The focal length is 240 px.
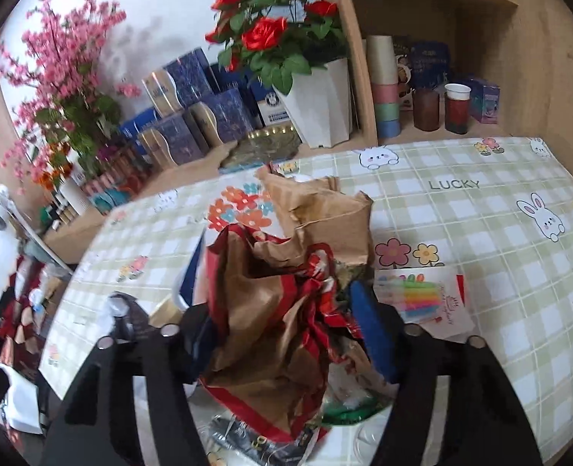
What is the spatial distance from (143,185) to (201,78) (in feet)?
1.40

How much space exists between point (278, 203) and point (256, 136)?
0.59 meters

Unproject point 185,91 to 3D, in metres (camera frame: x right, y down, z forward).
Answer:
(-0.304, -0.415, 0.559)

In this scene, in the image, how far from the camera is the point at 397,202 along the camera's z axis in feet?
0.97

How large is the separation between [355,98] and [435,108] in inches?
7.74

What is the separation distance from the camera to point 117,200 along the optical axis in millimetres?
633

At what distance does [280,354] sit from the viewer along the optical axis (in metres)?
0.10

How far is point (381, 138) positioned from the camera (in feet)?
1.51

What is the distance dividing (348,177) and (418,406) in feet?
1.16

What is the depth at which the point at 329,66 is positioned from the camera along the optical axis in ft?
1.14

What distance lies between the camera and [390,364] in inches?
2.44

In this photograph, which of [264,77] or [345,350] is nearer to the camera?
[345,350]

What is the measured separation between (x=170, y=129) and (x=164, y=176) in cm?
16.8

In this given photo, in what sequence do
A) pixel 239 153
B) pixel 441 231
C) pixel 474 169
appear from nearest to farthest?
pixel 441 231 → pixel 474 169 → pixel 239 153

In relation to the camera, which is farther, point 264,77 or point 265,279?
point 264,77

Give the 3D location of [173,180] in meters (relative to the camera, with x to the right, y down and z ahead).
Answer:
(-0.345, -0.157, 0.648)

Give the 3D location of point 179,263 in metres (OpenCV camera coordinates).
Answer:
(-0.166, 0.048, 0.338)

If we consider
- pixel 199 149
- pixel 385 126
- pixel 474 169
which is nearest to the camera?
pixel 474 169

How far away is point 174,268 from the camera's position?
33.3 cm

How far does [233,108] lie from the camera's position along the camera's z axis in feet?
2.00

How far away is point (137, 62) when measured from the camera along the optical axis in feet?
1.95

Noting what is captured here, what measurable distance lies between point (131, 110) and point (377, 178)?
3.329ft
